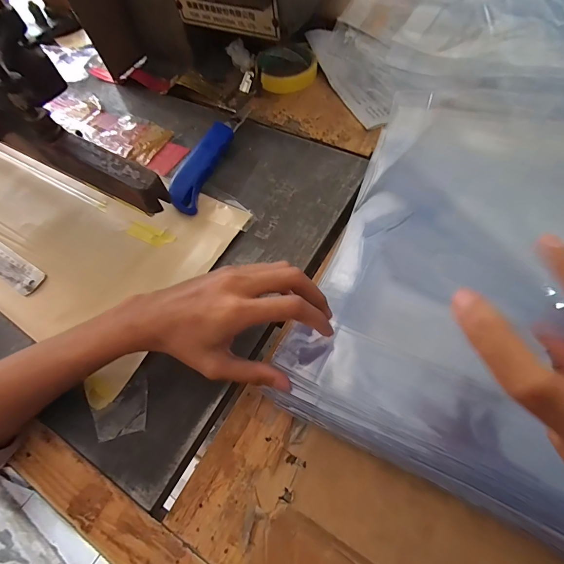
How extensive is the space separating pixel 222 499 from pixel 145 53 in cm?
62.1

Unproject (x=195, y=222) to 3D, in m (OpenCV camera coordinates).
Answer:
(-0.095, -0.065, 0.352)

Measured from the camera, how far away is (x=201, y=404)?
0.26 metres

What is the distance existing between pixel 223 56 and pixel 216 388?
0.48m

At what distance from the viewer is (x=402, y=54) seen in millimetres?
370

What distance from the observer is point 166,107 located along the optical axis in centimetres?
46.2

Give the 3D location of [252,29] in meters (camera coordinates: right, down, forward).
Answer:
(-0.036, -0.307, 0.391)

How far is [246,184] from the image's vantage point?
37.7cm

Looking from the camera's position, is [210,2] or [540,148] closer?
[540,148]

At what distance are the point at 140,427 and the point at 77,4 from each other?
534mm

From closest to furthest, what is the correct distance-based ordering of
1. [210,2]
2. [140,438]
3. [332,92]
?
[140,438] < [210,2] < [332,92]

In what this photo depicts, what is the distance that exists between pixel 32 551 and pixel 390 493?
1.16m

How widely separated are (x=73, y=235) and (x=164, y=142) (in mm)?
166

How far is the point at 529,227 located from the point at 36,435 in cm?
44.1

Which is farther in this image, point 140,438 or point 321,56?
point 321,56

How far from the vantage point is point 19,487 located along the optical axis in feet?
3.35

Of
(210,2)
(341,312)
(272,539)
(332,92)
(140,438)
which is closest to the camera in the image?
(272,539)

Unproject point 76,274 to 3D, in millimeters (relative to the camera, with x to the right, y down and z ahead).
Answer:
(-211, -7, 330)

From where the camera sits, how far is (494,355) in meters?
0.12

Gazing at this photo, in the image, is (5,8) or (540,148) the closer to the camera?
(540,148)

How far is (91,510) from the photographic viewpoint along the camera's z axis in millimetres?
233

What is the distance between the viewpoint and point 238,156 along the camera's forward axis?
40.4cm

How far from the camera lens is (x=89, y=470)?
24.5 cm
